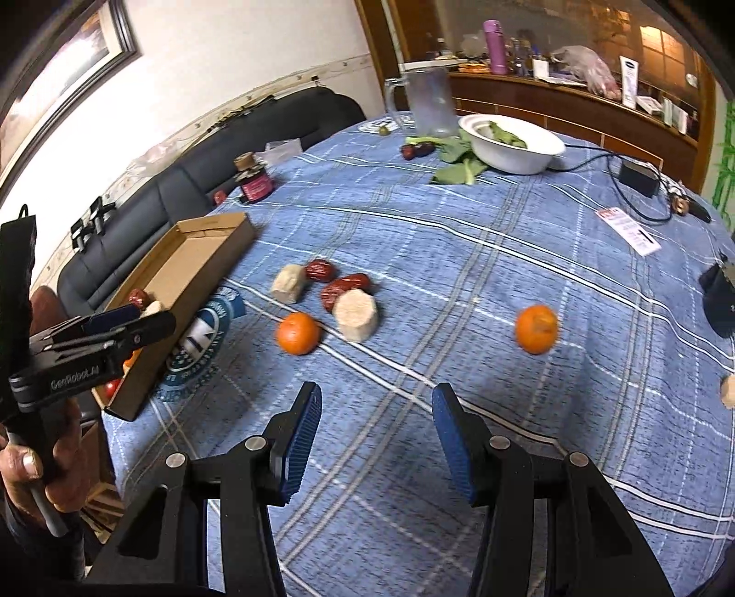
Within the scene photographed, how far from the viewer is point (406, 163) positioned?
39.6 cm

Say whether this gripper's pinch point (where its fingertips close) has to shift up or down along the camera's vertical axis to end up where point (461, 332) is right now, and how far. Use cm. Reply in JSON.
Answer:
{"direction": "up", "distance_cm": 2.4}

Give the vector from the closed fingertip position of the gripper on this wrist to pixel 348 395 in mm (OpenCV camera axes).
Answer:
(-19, 18, 59)

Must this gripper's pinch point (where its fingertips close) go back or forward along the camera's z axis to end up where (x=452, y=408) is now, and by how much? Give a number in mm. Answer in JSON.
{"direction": "back", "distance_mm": 33}

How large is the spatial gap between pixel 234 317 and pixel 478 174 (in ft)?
1.140

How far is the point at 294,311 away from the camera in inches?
9.83

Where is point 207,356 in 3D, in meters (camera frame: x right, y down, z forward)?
(-0.164, 0.040, 0.241)

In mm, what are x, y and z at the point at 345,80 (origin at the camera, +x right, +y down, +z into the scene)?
(-169, -1342, 1188)

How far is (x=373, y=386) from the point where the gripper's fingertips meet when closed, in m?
0.060

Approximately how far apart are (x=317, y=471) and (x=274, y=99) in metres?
1.518

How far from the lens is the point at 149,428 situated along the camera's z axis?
0.646ft

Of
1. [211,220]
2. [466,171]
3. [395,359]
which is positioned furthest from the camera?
[211,220]

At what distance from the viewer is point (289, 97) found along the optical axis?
1.032 m

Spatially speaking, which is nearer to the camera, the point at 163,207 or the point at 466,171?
the point at 466,171

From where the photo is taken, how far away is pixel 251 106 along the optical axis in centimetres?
102.5

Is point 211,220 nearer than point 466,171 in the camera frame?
No

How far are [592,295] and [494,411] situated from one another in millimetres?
134

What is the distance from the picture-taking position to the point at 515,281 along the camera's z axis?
21.3 centimetres

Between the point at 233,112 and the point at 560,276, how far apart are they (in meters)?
1.537

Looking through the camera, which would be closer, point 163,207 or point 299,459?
point 299,459

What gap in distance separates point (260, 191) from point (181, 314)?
27.6cm

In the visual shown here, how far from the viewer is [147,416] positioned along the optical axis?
20.7 centimetres

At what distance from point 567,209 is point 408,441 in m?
0.300

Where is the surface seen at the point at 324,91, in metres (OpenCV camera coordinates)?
(-0.251, -1.111, 1.055)

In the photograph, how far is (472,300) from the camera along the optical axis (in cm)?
21.1

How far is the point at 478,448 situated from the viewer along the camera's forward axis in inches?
2.89

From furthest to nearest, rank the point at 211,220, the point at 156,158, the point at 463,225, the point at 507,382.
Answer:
1. the point at 156,158
2. the point at 211,220
3. the point at 463,225
4. the point at 507,382
